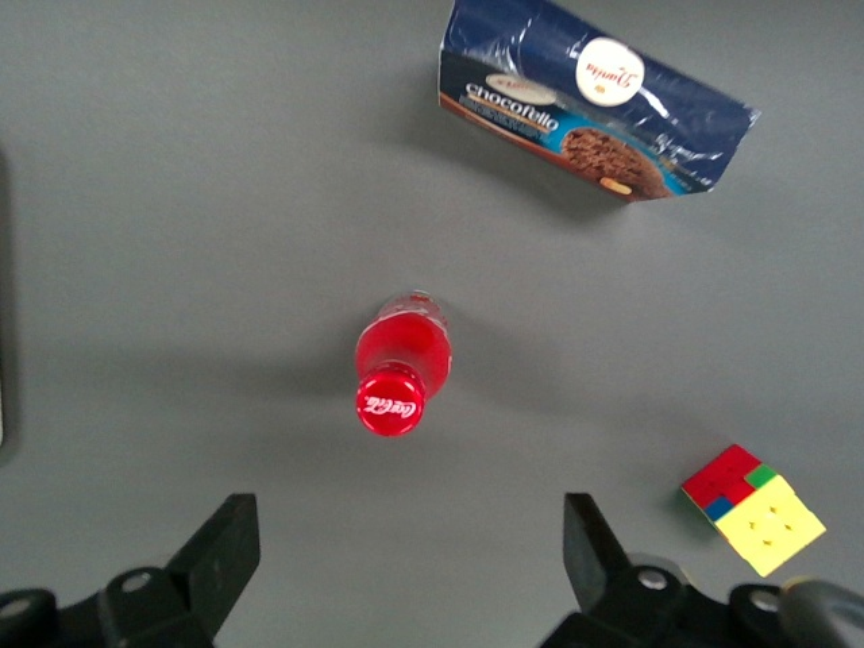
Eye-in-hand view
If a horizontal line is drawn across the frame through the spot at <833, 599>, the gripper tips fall above it.
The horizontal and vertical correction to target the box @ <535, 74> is 2.2 inches to the right and 6.3 inches up.
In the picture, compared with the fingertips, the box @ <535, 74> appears higher.
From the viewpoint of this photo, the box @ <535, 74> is 9.8 inches away.
